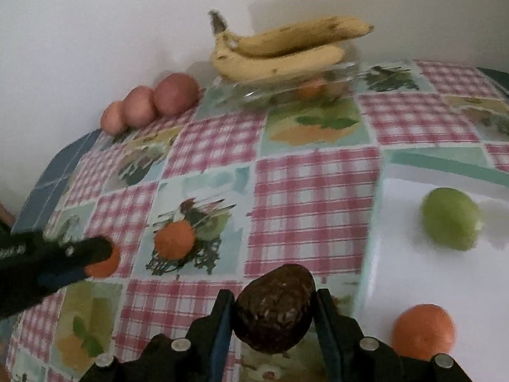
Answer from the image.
[request] Measured against the dark wrinkled fruit at (276, 314), does the tray at (483, 177) sit left or right in the frame?
[reply] right
[request] In screen terms, is the dark wrinkled fruit at (276, 314) up or down from the tray at (483, 177)?
[reply] down
[request] Is the dark wrinkled fruit at (276, 314) too wide for gripper fingers that max out at 2.3 cm?
[reply] yes
[request] camera-relative depth of the dark wrinkled fruit at (276, 314) versus the tray at (483, 177): farther or closer?
[reply] closer
